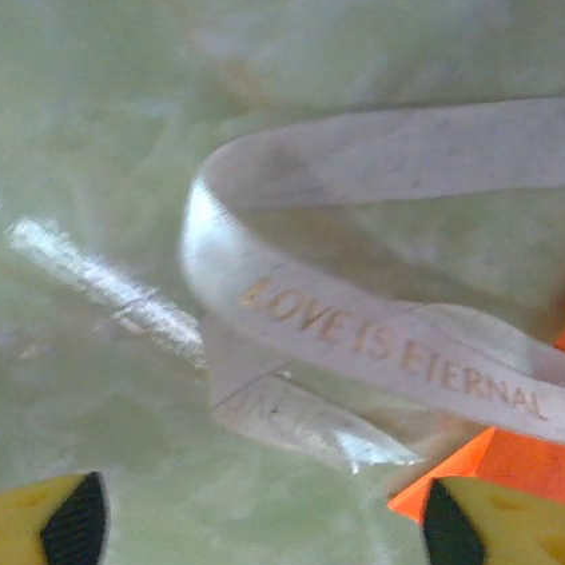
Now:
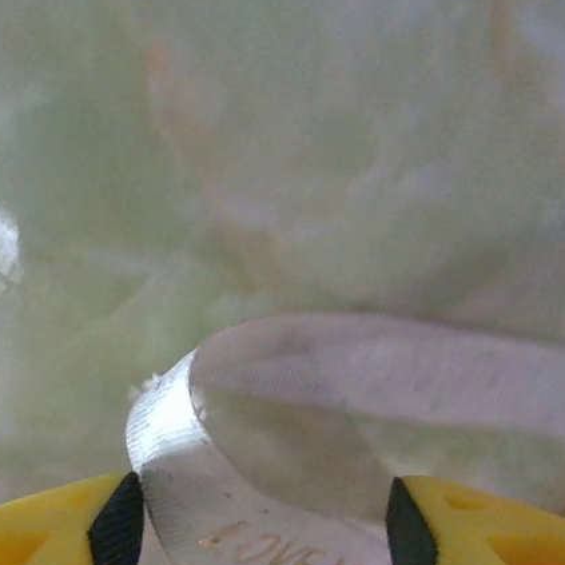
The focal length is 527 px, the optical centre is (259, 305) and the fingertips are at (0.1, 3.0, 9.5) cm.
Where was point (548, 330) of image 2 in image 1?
[490, 91]
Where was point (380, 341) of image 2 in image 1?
[353, 135]
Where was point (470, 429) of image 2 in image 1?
[455, 200]
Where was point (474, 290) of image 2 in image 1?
[416, 72]
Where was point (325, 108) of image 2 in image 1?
out of view
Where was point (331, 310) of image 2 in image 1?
[307, 117]
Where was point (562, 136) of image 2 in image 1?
out of view
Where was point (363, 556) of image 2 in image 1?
[386, 318]
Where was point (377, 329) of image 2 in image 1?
[348, 125]
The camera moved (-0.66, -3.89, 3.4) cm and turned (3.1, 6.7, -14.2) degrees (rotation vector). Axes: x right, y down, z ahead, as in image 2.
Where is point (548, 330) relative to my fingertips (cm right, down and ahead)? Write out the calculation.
Same point in image 1: (490, 91)
Lens distortion: small
With the camera's turn undone = (490, 91) rotated by (-3.1, -6.7, 14.2) degrees = (456, 184)
Shift in y = 184 − 330 = -146 px
Pixels from centre = 184 − 305 = -121 px
Depth = (focal length × move down − pixels from centre × move ahead) ÷ shift = (527 × (-3.89) − (-121) × 3.4) ÷ (-146) = (-2050.03 − (-411.4)) ÷ (-146) = -1638.63 ÷ (-146) = 11.2 cm
Right of the camera = (x − centre x) × depth ÷ focal length = (548 − 259) × 11.2 ÷ 527 = 6.1 cm
Down from the camera = (y − centre y) × depth ÷ focal length = (330 − 305) × 11.2 ÷ 527 = 0.5 cm
Offset = (right, down, depth) − fingertips = (6.1, 0.5, 11.2) − (0.1, 3.0, 9.5) = (6.0, -2.5, 1.7) cm
Would closing now pinch that exact spot? no
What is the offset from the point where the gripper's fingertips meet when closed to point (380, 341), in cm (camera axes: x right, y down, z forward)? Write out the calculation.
Same point in image 1: (353, 135)
Lens distortion: small
With the camera's turn undone = (353, 135) rotated by (-3.1, -6.7, 14.2) degrees = (324, 188)
Shift in y = 188 − 341 = -153 px
Pixels from centre = 188 − 305 = -117 px
Depth = (focal length × move down − pixels from centre × move ahead) ÷ shift = (527 × (-3.89) − (-117) × 3.4) ÷ (-153) = (-2050.03 − (-397.8)) ÷ (-153) = -1652.23 ÷ (-153) = 10.8 cm
Right of the camera = (x − centre x) × depth ÷ focal length = (380 − 259) × 10.8 ÷ 527 = 2.5 cm
Down from the camera = (y − centre y) × depth ÷ focal length = (341 − 305) × 10.8 ÷ 527 = 0.7 cm
Offset = (right, down, depth) − fingertips = (2.5, 0.7, 10.8) − (0.1, 3.0, 9.5) = (2.4, -2.3, 1.3) cm
Would closing now pinch that exact spot? no
